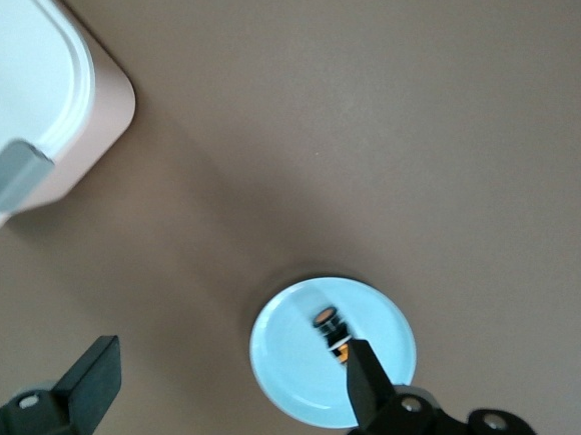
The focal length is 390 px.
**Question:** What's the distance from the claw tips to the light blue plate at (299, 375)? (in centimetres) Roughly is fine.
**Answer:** 34 centimetres

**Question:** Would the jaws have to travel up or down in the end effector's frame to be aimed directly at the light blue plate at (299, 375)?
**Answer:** down

